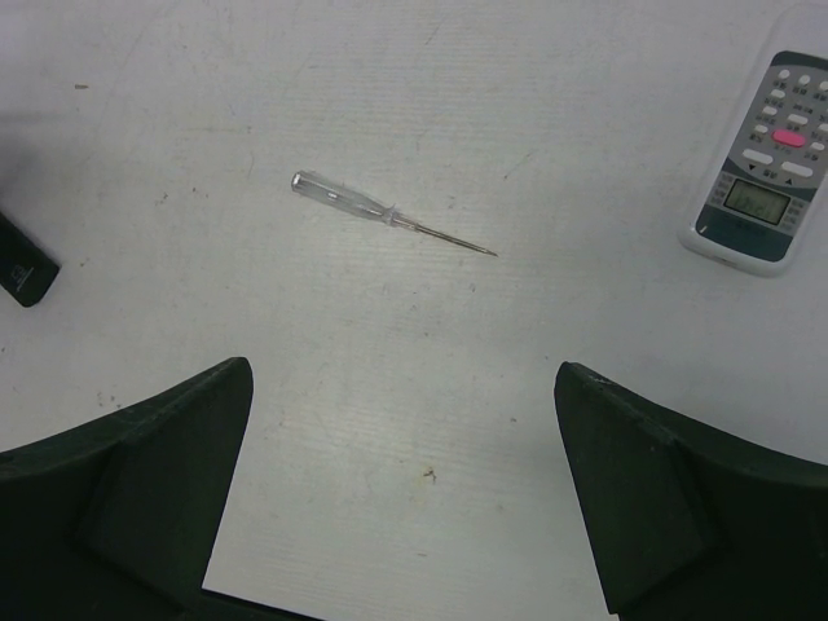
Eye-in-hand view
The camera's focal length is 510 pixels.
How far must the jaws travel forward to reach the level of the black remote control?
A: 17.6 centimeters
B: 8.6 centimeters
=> A: 17.6 centimeters
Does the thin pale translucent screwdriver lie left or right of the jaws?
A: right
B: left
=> B: left
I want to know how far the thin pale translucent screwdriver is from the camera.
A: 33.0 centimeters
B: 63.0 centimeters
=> A: 33.0 centimeters
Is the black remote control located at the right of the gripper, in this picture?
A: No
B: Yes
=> A: No
